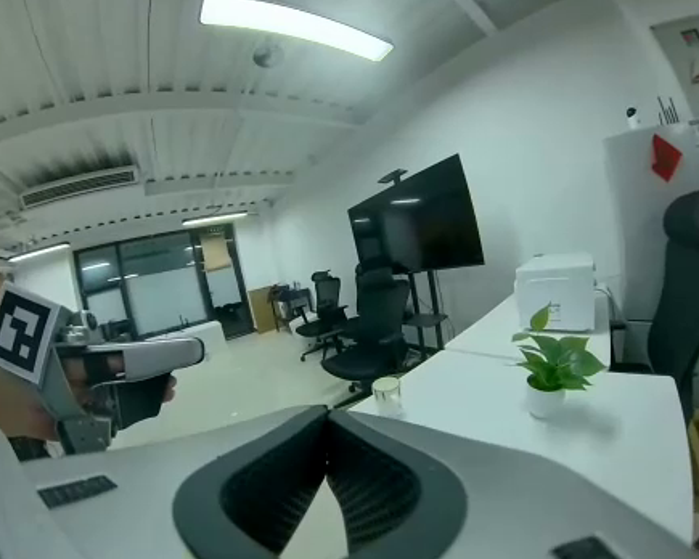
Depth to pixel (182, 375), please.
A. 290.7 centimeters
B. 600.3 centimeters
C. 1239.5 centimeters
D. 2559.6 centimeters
A.
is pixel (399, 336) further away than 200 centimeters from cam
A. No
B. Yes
A.
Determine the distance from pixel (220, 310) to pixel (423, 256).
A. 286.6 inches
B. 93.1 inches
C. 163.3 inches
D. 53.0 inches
C.
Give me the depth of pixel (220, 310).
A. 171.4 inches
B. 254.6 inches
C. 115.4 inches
A.
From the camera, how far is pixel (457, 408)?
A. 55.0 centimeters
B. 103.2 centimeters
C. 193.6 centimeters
A.
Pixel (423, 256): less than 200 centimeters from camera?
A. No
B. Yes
B.
